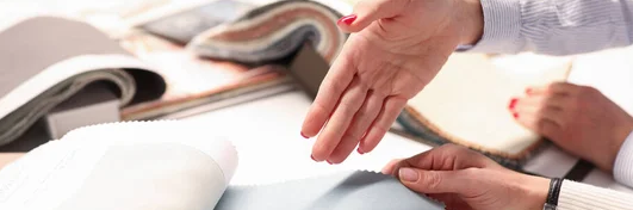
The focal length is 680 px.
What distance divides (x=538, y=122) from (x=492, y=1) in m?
0.18

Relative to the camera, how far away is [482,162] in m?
0.64

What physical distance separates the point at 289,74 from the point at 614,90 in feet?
1.48

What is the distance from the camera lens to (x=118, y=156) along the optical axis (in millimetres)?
575

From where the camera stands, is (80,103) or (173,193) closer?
(173,193)

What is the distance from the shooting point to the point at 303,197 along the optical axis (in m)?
0.59

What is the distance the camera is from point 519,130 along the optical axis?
840 mm

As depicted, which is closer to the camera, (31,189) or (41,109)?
(31,189)

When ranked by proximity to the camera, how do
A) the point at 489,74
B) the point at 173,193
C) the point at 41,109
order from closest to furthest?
the point at 173,193
the point at 41,109
the point at 489,74

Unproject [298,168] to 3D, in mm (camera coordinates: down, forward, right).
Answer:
(72, 759, -20)

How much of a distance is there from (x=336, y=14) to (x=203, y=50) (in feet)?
0.70

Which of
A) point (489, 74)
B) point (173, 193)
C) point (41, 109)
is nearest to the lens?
point (173, 193)

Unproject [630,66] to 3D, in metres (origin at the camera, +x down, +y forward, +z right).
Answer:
(-0.06, 0.98, 0.45)

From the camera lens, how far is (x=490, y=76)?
954mm

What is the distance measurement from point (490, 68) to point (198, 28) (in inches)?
17.5

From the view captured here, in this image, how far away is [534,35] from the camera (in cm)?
81

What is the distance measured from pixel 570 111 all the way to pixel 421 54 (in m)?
0.24

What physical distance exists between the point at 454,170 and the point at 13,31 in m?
0.65

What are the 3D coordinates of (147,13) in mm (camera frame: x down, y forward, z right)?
(-152, 1123, -282)

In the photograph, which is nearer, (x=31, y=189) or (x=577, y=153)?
(x=31, y=189)

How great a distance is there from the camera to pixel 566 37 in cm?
83

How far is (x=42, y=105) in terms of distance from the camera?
793 mm

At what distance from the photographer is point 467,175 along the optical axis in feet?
1.99
